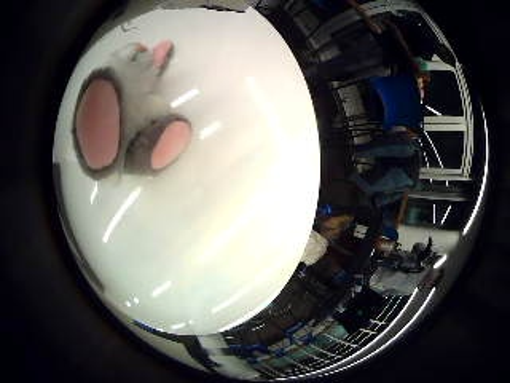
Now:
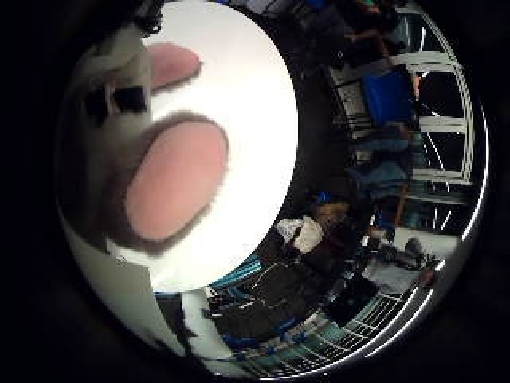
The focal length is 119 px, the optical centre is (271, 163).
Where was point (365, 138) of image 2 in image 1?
[370, 143]
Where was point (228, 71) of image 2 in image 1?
[206, 78]
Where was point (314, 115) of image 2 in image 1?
hidden
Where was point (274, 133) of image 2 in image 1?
[292, 183]
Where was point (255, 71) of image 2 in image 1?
[256, 75]
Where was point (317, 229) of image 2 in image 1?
[323, 241]
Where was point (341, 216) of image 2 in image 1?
[346, 226]
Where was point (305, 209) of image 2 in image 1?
hidden
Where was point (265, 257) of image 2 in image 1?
hidden
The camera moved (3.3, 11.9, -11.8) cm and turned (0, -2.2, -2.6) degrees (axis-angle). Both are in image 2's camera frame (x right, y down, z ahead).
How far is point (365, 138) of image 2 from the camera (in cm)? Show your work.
Same point in image 1: (370, 143)
Lens distortion: too large to triangulate
Estimated depth ≈ 97.8 cm
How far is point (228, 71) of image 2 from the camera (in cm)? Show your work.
Same point in image 1: (206, 78)
Lens distortion: too large to triangulate
Estimated depth ≈ 24.6 cm
